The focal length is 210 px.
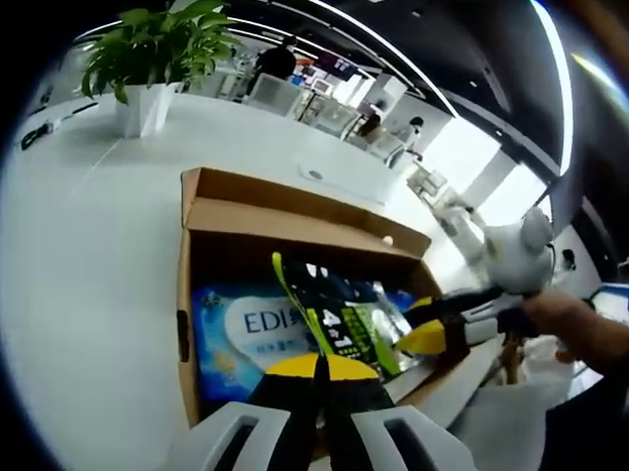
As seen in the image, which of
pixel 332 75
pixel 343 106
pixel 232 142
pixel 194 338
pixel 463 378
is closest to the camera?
pixel 194 338

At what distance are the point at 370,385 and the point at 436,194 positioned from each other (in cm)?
469.0

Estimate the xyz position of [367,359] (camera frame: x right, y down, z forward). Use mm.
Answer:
(41, 98, 145)

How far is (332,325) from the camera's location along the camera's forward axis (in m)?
0.148

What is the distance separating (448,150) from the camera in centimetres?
405.5

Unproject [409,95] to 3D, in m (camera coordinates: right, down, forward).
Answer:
(2.695, -4.221, 4.836)

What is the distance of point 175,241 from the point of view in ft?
0.710

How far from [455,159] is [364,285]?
5221mm

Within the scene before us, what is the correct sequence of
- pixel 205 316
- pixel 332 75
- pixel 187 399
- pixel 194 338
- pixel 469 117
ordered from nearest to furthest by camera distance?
pixel 187 399, pixel 194 338, pixel 205 316, pixel 332 75, pixel 469 117

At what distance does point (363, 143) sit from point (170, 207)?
305.2 centimetres

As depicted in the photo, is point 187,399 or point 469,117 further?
point 469,117

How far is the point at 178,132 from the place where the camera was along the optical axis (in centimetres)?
39.5

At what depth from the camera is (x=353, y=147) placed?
1093 mm

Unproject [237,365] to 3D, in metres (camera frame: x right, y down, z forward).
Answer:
(-0.060, 0.097, 0.132)

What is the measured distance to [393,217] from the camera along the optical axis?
1.969 feet

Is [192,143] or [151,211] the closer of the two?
[151,211]

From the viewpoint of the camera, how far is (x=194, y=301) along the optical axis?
0.151m

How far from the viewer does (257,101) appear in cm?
166.0

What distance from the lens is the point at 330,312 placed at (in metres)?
0.157

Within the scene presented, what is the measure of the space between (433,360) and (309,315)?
0.168 meters

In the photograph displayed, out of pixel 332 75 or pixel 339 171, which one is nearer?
pixel 339 171

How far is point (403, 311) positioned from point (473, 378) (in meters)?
0.289

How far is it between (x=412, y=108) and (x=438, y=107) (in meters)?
0.826
